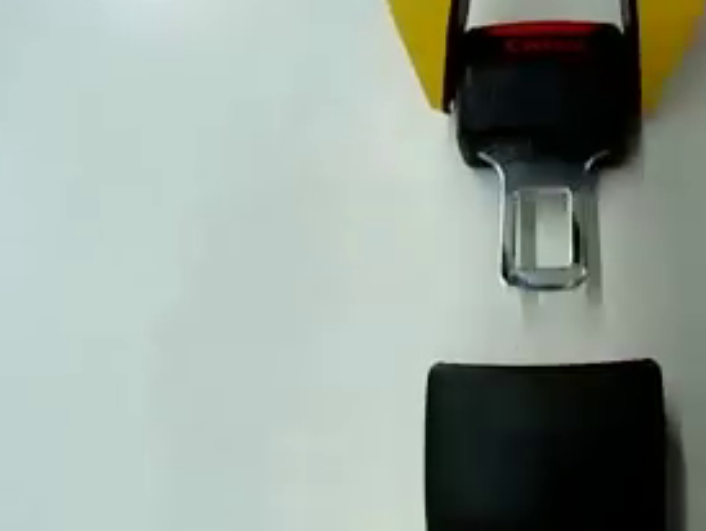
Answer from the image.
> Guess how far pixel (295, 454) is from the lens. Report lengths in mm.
It's 149 mm away.
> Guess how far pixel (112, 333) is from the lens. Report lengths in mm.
It's 193 mm away.
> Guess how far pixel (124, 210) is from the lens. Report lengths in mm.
It's 215 mm away.
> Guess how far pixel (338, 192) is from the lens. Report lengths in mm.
It's 176 mm away.
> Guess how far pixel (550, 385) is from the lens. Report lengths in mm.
It's 101 mm away.
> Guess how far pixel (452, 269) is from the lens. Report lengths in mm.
It's 151 mm away.
